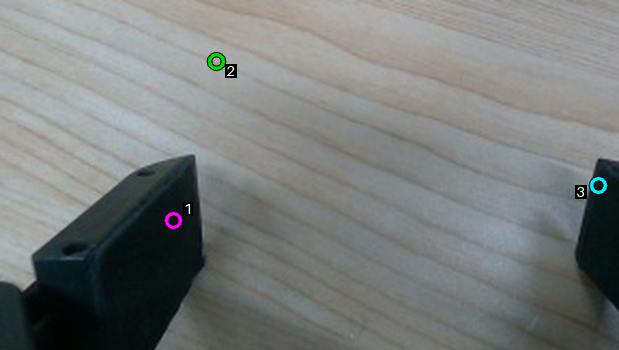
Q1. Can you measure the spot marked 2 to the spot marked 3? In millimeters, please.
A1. 96mm

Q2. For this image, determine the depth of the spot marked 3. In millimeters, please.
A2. 81mm

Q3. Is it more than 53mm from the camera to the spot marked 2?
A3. yep

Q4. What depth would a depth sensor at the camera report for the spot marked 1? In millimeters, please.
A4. 80mm

